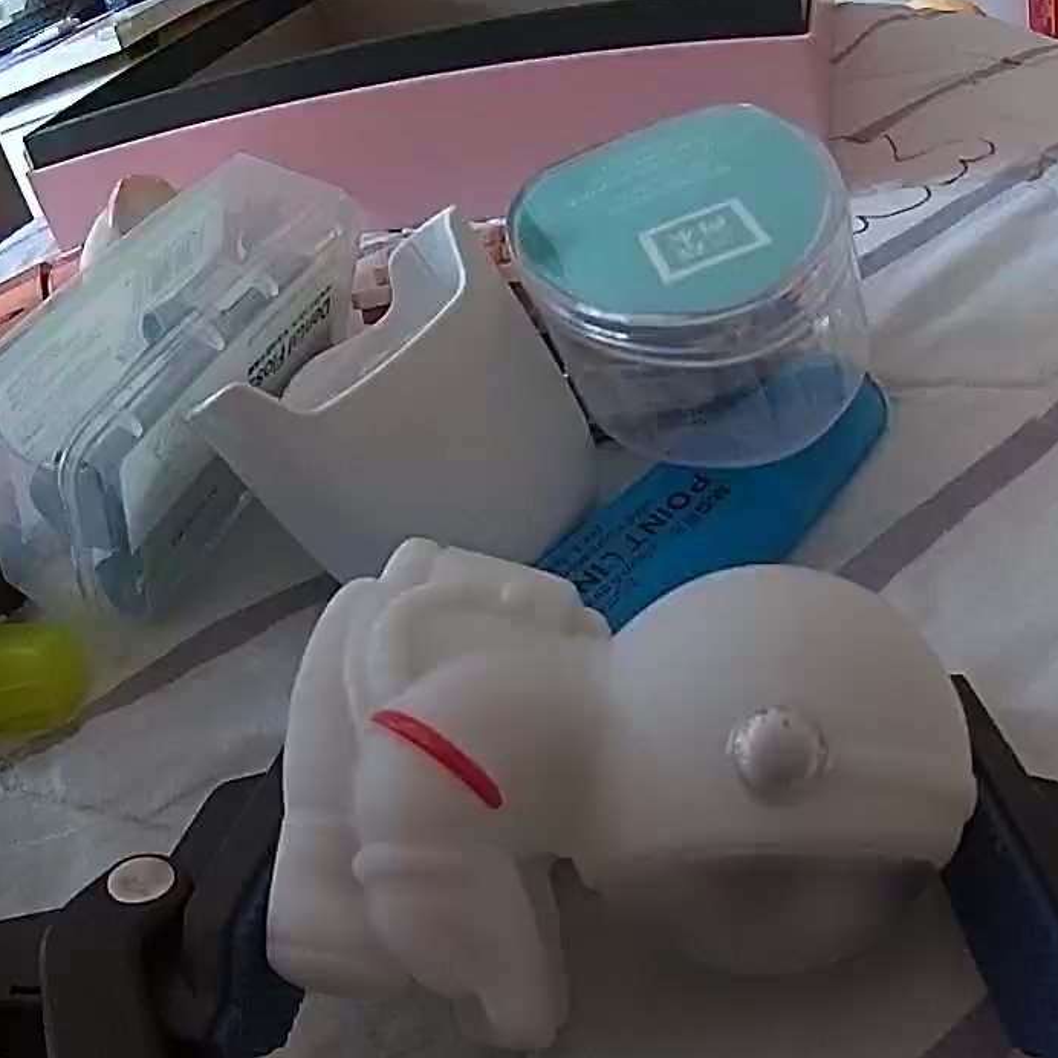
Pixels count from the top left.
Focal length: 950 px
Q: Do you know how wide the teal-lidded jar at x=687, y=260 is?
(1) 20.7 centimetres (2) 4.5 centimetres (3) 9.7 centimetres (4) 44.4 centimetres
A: (2) 4.5 centimetres
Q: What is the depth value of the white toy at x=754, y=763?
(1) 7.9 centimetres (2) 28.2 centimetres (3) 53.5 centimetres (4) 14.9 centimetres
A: (1) 7.9 centimetres
